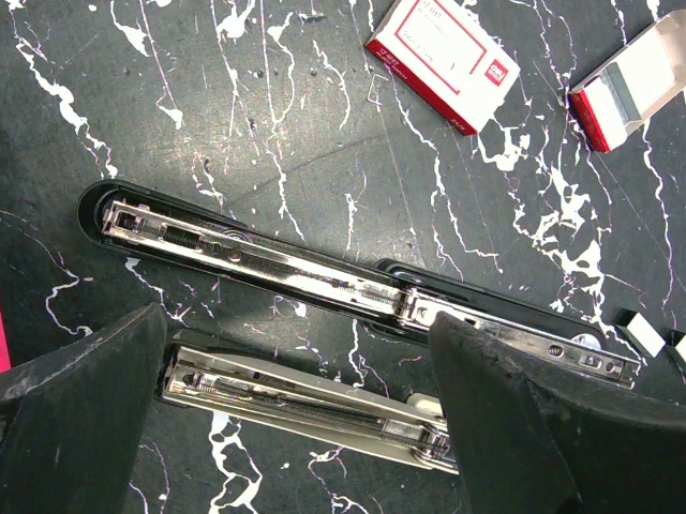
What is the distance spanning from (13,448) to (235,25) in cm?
18.2

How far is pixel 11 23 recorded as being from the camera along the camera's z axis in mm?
167

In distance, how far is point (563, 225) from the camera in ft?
0.889

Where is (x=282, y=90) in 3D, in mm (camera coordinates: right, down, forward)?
(-28, -75, 207)

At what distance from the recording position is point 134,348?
0.119 m

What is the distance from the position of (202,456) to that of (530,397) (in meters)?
0.181

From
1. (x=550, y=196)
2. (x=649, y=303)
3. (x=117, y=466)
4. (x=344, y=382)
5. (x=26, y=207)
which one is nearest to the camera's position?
(x=117, y=466)

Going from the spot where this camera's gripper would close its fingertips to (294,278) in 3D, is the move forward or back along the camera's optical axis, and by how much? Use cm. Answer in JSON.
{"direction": "forward", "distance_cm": 4.7}

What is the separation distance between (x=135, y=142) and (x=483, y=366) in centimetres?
16.2

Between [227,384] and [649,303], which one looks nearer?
[227,384]

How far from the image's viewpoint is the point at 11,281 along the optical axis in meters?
0.178

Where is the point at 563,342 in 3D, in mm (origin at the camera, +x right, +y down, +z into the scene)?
(111, 43, 244)

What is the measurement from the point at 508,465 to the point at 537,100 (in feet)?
0.698

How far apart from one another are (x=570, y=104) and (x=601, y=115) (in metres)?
0.016

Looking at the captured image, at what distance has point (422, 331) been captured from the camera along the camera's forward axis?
22.0 centimetres

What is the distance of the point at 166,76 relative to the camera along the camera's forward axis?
0.620ft

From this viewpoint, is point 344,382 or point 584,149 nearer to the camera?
point 344,382

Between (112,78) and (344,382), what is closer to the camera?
(112,78)

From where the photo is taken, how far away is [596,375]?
25.5 cm

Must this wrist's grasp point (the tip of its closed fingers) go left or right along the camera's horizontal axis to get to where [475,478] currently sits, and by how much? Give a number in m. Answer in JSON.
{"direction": "right", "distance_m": 0.048}

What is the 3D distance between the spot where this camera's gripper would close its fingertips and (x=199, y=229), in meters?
0.059

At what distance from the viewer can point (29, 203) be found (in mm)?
177

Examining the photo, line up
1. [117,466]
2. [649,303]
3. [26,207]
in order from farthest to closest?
[649,303]
[26,207]
[117,466]

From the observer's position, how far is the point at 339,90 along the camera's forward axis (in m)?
0.216

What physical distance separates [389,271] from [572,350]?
0.343 ft

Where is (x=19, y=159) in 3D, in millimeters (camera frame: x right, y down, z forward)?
(-130, -40, 174)

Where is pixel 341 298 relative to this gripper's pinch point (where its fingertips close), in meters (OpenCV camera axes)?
(0.015, -0.001, 0.057)
